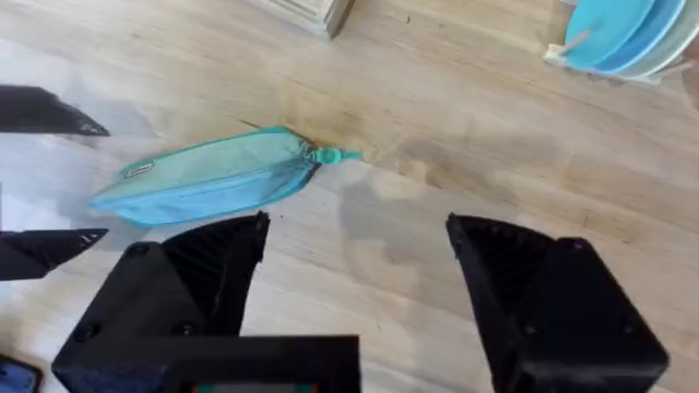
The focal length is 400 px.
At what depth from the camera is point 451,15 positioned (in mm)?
461

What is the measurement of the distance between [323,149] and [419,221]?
14.3 centimetres

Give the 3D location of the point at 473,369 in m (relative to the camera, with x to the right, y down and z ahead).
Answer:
(0.144, 0.216, 0.482)

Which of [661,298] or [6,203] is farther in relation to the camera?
[6,203]

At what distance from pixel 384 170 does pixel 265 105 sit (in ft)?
0.53

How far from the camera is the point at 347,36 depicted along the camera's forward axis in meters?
0.47

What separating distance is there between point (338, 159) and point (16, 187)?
0.41m

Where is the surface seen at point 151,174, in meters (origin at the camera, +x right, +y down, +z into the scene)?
(-0.216, -0.018, 0.425)

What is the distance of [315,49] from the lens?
1.542 ft

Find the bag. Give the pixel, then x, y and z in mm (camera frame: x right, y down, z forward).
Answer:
[209, 177], at (-145, -14, 398)

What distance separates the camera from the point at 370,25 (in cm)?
46.5

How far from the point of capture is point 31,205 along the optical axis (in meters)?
0.50

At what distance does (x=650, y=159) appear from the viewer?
18.13 inches

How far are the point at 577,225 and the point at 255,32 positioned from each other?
1.449ft

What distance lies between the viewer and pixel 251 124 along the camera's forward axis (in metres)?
0.48

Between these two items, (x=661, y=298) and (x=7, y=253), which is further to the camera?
(x=661, y=298)

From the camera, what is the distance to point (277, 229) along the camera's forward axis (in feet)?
1.60

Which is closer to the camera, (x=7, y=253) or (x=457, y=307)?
(x=7, y=253)
